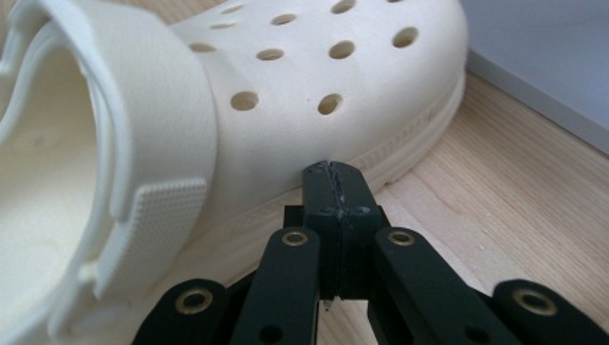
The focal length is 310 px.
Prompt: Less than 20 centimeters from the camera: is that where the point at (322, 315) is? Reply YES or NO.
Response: YES

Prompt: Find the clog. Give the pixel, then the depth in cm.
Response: (302, 71), 10.0 centimeters

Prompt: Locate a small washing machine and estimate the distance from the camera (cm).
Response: I'd need a view that shows the small washing machine, and this one doesn't.

